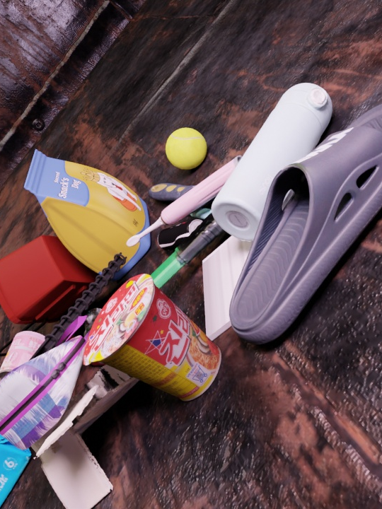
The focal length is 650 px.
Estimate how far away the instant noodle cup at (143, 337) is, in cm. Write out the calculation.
Opposite edges: (92, 322), (219, 368)
Real size across the line of sight ≈ 13.6 cm
Apparent size = sqrt((219 - 92)^2 + (368 - 322)^2) = 135 px
Depth = focal length * real size / apparent size = 650 * 13.6 / 135 = 65.5 cm
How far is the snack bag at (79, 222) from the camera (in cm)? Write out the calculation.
Opposite edges: (32, 157), (141, 258)
Real size across the line of sight ≈ 23.4 cm
Apparent size = sqrt((141 - 32)^2 + (258 - 157)^2) = 149 px
Depth = focal length * real size / apparent size = 650 * 23.4 / 149 = 102.1 cm
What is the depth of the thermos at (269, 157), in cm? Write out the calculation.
Opposite edges: (320, 86), (223, 230)
Real size across the line of sight ≈ 19.6 cm
Apparent size = sqrt((320 - 223)^2 + (230 - 86)^2) = 174 px
Depth = focal length * real size / apparent size = 650 * 19.6 / 174 = 73.2 cm
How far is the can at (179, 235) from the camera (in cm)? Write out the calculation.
Opposite edges: (157, 238), (203, 222)
Real size across the line of sight ≈ 6.6 cm
Apparent size = sqrt((203 - 157)^2 + (238 - 222)^2) = 49 px
Depth = focal length * real size / apparent size = 650 * 6.6 / 49 = 87.6 cm
